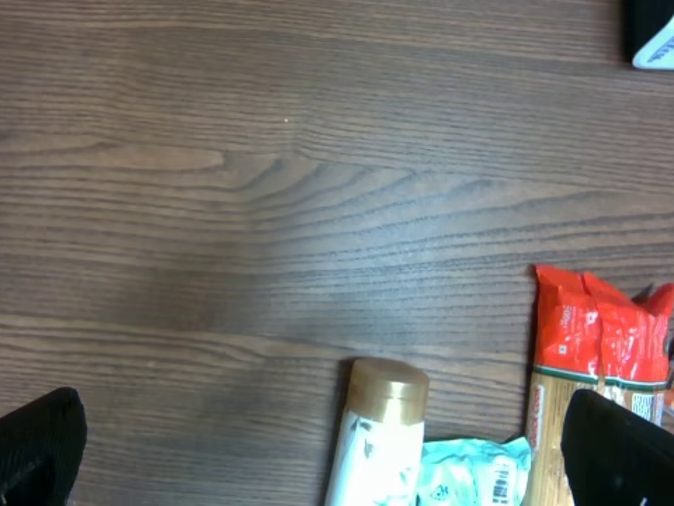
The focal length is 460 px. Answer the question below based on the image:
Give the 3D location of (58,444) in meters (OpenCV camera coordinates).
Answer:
(-0.053, 0.036, 0.083)

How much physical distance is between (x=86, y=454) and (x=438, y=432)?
23.4 centimetres

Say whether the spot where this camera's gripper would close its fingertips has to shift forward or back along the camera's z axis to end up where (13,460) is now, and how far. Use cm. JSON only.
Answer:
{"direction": "back", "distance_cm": 2.4}

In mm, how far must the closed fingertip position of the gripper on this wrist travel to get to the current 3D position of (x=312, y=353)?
214

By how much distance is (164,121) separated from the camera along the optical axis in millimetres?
307

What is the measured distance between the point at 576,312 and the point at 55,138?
0.363m

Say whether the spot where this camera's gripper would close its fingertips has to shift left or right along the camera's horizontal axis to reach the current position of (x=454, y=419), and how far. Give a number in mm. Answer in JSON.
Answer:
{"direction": "right", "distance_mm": 84}

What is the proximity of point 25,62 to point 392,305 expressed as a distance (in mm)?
302

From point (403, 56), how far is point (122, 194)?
217mm

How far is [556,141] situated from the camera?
1.076ft

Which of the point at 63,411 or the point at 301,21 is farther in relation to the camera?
the point at 301,21

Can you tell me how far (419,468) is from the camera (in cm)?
26.7

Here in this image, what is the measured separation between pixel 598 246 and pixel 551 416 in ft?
0.401

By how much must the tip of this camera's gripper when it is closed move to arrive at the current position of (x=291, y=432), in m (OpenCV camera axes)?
(-0.025, 0.085, 0.206)

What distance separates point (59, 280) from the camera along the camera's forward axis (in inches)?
11.63

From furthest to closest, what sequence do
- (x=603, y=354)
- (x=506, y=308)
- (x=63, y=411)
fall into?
(x=506, y=308), (x=603, y=354), (x=63, y=411)

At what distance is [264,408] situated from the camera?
301 millimetres

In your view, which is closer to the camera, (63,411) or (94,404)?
(63,411)

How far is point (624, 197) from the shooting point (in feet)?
1.081

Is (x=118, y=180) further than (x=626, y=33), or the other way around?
(x=626, y=33)

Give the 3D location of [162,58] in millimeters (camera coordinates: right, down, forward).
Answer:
(-121, -135, 310)

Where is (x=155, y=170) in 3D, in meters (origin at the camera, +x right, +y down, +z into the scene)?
(-0.124, -0.056, 0.305)

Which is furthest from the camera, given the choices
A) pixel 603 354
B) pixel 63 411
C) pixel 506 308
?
pixel 506 308

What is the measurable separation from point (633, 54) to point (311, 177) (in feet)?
0.793

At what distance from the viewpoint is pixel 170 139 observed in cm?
30.7

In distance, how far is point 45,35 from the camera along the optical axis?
0.305 m

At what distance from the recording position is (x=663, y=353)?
28.8 centimetres
